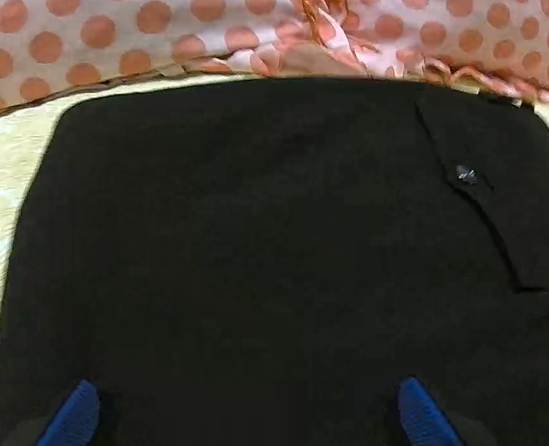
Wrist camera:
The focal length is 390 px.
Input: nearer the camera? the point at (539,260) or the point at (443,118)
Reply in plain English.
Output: the point at (539,260)
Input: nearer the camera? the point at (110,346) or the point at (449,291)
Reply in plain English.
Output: the point at (110,346)
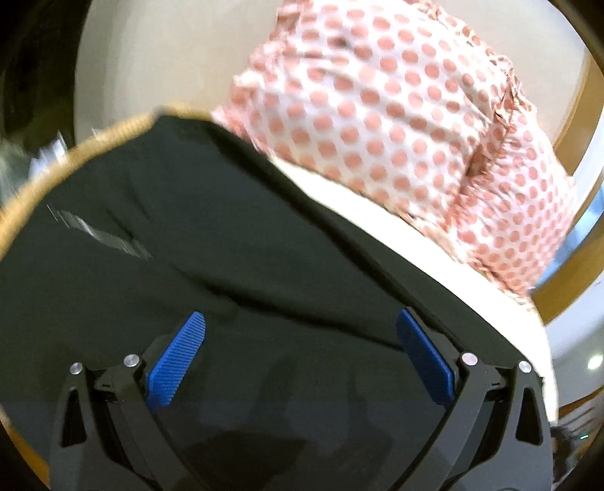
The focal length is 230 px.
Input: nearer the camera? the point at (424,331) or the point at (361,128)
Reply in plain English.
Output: the point at (424,331)
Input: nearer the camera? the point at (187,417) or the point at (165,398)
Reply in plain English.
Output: the point at (165,398)
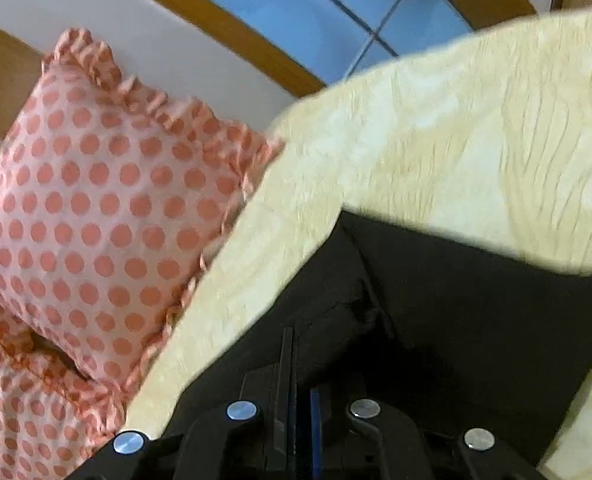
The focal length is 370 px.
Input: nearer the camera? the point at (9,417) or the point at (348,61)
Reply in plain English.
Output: the point at (9,417)
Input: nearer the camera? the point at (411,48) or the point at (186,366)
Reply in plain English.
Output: the point at (186,366)
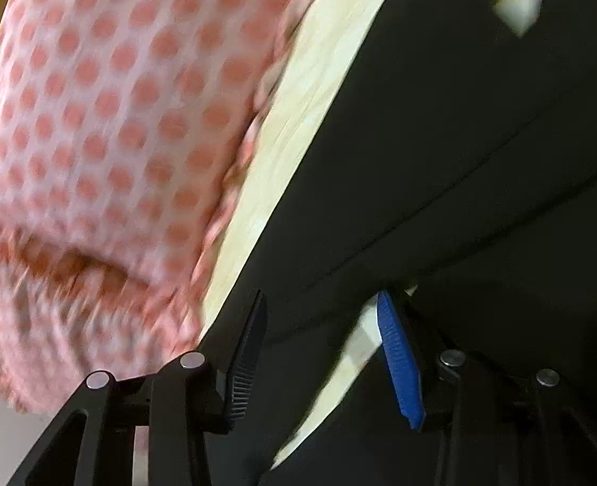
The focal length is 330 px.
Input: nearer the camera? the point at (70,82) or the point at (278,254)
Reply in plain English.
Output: the point at (278,254)
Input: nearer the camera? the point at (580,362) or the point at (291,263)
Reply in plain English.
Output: the point at (580,362)
